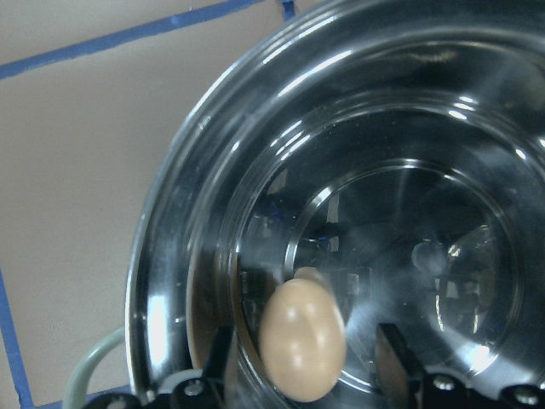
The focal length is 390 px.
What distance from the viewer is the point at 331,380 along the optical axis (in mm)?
188

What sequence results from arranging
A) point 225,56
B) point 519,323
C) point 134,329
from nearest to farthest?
1. point 134,329
2. point 519,323
3. point 225,56

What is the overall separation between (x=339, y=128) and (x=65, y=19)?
212 millimetres

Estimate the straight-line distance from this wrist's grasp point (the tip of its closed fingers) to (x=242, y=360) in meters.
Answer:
0.05

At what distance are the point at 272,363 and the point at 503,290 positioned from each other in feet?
0.44

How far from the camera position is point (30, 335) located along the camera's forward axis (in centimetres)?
27.3

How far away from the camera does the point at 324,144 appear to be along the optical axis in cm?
21.0

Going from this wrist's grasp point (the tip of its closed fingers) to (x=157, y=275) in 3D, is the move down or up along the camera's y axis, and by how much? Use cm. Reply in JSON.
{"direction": "up", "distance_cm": 3.2}

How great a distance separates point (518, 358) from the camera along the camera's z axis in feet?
0.70

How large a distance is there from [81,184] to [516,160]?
0.880 feet

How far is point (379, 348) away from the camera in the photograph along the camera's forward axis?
15.0cm

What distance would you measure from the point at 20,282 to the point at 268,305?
0.627 ft

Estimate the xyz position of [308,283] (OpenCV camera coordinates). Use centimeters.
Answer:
(1.7, 4.2, 20.6)

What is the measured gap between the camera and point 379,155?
0.22 metres

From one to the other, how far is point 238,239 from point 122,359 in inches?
5.53

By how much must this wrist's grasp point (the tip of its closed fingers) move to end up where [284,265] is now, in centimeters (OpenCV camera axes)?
(-0.7, -2.4, 5.9)

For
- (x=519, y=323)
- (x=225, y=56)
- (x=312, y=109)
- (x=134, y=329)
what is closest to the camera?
(x=134, y=329)

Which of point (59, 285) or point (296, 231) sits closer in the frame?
point (296, 231)

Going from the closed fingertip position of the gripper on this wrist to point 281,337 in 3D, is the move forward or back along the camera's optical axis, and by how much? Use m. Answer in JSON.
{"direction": "forward", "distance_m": 0.026}

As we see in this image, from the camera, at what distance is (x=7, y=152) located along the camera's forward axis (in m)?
0.28

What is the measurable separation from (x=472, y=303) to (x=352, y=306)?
2.61 inches

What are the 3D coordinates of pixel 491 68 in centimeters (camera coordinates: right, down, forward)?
(9.1, -5.7, 16.7)

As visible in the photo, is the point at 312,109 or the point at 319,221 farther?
the point at 319,221

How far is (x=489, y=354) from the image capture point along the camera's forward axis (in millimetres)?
218

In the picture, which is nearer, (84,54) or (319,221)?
(319,221)

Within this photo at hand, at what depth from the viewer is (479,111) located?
19.5cm

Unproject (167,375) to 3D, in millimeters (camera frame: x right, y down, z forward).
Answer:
(-40, 63, 144)
